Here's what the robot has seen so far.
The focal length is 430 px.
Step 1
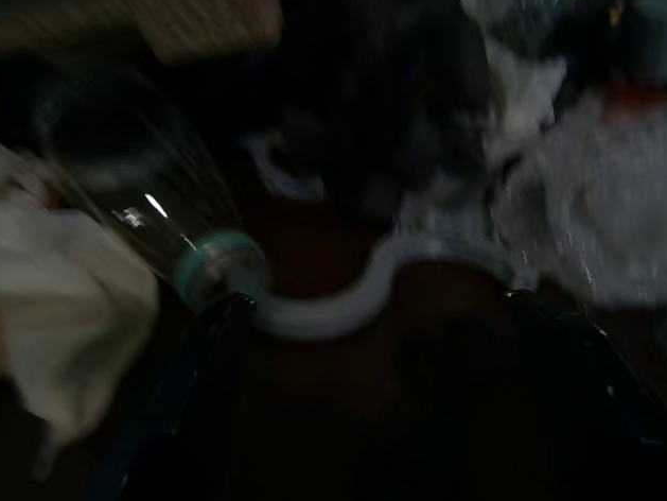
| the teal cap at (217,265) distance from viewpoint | 6 inches. |
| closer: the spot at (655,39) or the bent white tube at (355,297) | The bent white tube at (355,297). |
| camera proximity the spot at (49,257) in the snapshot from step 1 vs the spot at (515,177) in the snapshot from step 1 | The spot at (49,257) in the snapshot from step 1. |
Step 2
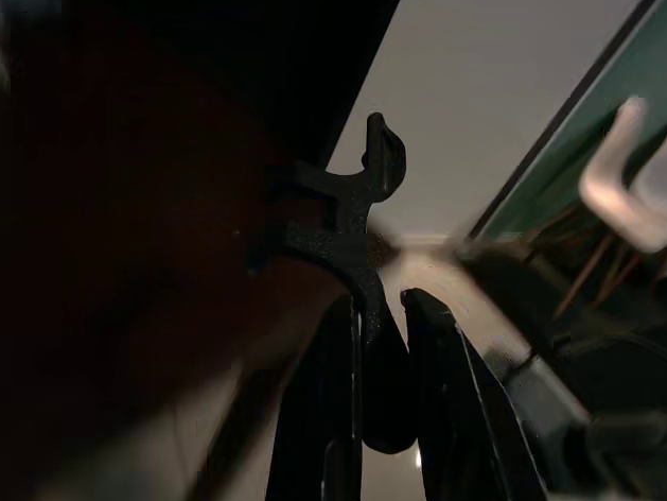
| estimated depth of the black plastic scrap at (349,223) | 5 inches. |
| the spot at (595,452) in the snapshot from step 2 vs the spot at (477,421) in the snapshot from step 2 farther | The spot at (595,452) in the snapshot from step 2. |
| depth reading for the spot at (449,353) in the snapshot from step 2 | 3 inches. |
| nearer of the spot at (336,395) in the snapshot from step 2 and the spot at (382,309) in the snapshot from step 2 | The spot at (336,395) in the snapshot from step 2. |
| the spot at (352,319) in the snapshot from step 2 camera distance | 3 inches. |
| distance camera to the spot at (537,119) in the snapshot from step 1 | 8 inches. |
